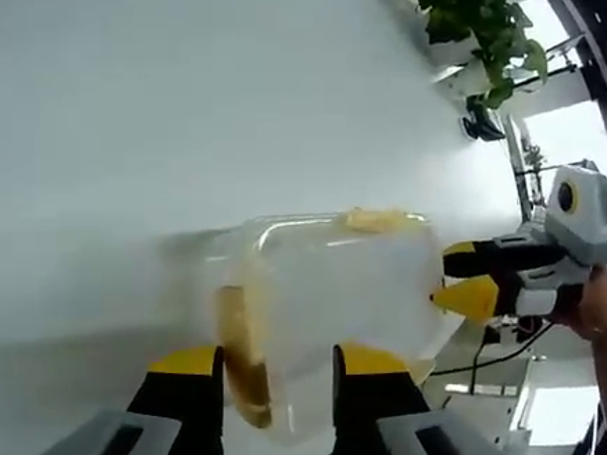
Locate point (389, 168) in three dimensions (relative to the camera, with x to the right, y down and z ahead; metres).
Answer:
(0.095, -0.064, 0.310)

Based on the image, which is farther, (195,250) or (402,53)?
(402,53)

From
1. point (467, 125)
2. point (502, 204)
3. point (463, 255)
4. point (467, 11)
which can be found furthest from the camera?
point (502, 204)

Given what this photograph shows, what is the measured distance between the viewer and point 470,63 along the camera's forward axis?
1.592 ft

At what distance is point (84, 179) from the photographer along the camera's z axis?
124 millimetres

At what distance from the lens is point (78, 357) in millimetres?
109

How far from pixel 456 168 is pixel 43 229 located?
0.549 meters

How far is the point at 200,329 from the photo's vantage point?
15.9 cm

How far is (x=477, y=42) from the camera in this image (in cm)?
44.0

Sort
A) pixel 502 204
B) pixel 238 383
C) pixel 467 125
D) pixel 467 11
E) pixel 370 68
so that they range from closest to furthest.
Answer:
pixel 238 383, pixel 370 68, pixel 467 11, pixel 467 125, pixel 502 204

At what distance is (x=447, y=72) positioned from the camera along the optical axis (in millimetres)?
541

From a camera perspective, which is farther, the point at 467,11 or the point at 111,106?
the point at 467,11

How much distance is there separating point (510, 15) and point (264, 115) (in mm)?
584

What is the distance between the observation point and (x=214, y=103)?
181 mm

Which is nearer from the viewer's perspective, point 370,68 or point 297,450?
point 297,450

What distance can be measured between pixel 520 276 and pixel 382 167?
18.2cm

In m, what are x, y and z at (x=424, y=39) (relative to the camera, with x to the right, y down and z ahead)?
(0.267, -0.404, 0.505)

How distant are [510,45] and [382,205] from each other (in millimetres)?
506

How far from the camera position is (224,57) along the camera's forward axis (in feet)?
0.619

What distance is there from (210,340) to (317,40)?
28.9 cm

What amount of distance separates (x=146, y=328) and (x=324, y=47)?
0.974 feet

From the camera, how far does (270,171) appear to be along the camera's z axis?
20.6 centimetres

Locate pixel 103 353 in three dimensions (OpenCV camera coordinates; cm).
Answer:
(-10.5, 6.9, 11.9)
